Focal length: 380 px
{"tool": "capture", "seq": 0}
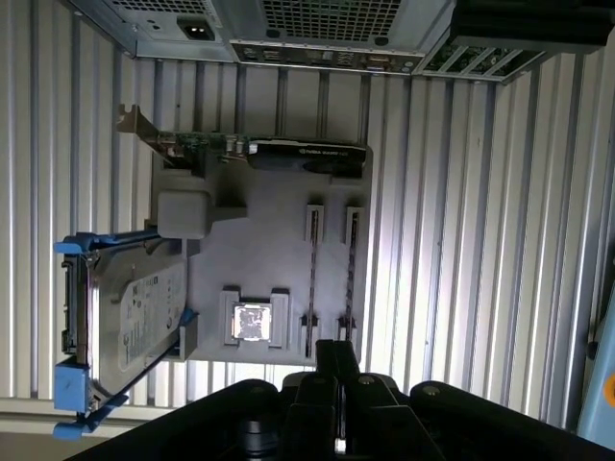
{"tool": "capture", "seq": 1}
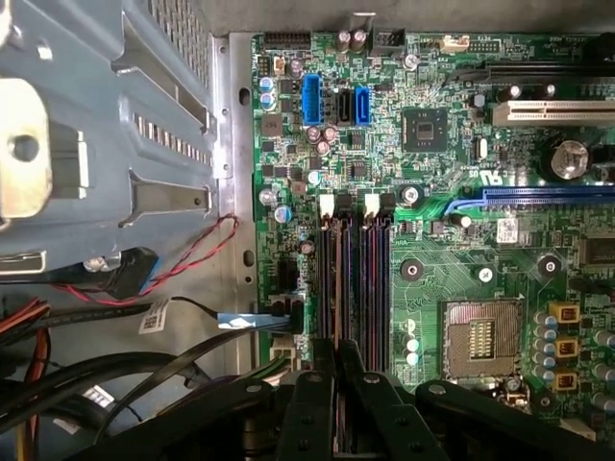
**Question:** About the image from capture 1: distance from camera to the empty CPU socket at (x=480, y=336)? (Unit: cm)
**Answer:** Somewhere near 20.3 cm.

